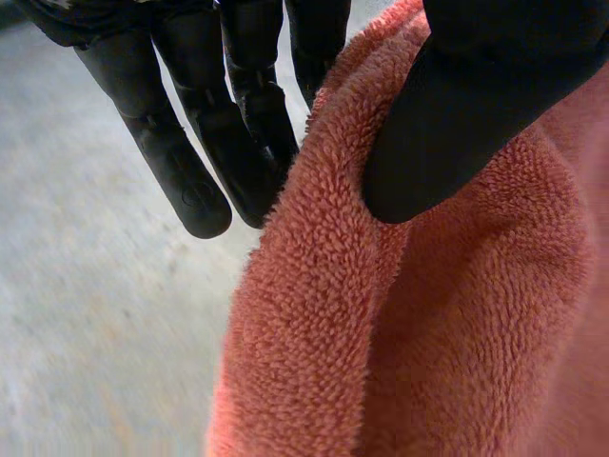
Taking depth into account, the spot at column 185, row 328 and the spot at column 160, row 321 are 4.4 cm apart.
The spot at column 205, row 250 lies at roughly 66.4 cm from the camera.
Seen from the camera, the spot at column 185, row 328 lies at a depth of 59.3 cm.
